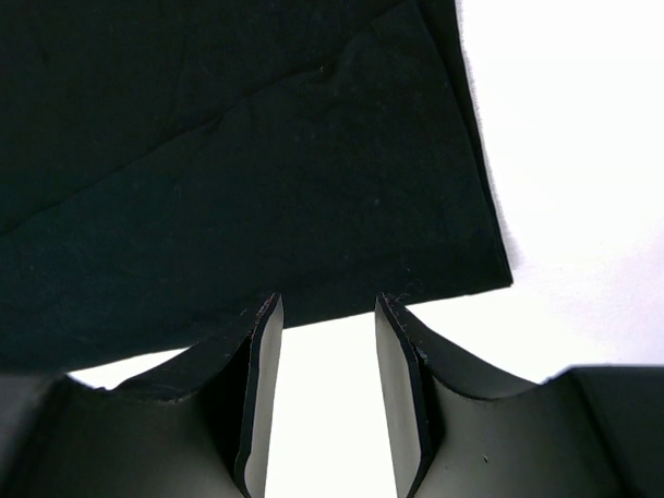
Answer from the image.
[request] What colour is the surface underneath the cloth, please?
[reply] The surface is white.
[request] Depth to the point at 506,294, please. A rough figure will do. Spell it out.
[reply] two hundred thirty-three millimetres
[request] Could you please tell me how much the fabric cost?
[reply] Sorry, the photo can't show that.
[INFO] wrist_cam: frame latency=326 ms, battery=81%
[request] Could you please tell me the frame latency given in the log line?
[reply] 326 ms
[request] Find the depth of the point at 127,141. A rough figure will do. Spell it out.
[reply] two hundred fifty-three millimetres
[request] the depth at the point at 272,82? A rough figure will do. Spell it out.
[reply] two hundred twenty-three millimetres
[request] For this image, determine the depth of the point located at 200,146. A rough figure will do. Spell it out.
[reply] two hundred forty-three millimetres
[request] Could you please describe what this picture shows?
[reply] A piece of dark fabric lies on a flat surface, with the two fingers of a gripper reaching in from the bottom edge.
